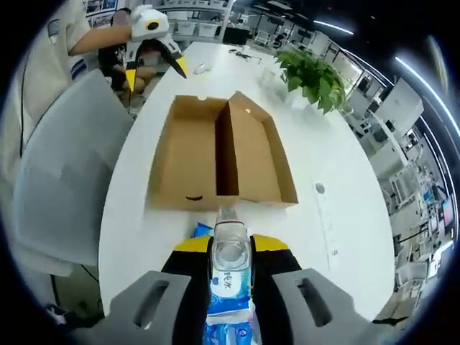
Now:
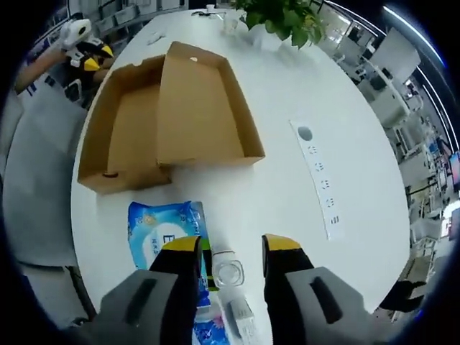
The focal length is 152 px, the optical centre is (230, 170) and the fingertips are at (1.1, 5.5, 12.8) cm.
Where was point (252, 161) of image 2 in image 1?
[287, 205]
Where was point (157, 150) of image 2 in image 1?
[238, 189]
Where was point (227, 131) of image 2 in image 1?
[270, 178]
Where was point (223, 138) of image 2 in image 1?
[270, 184]
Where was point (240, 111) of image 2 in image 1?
[281, 164]
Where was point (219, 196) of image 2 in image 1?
[258, 227]
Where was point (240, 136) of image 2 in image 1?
[279, 183]
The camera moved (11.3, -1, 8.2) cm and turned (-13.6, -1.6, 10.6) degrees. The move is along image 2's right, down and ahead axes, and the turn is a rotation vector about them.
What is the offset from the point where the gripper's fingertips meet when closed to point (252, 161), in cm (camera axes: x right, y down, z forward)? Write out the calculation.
Same point in image 1: (287, 205)
Lens distortion: too large to triangulate
Estimated depth ≈ 24.9 cm
Right of the camera = (x - centre x) · depth / focal length = (252 - 230) · 24.9 / 152 = 3.6 cm
Down from the camera = (y - centre y) · depth / focal length = (161 - 170) · 24.9 / 152 = -1.5 cm
From the fingertips = (right, down, depth) - fingertips = (3.6, -1.5, 24.9) - (1.1, 5.5, 12.8) = (2.5, -7.0, 12.1) cm
Between the fingers? no
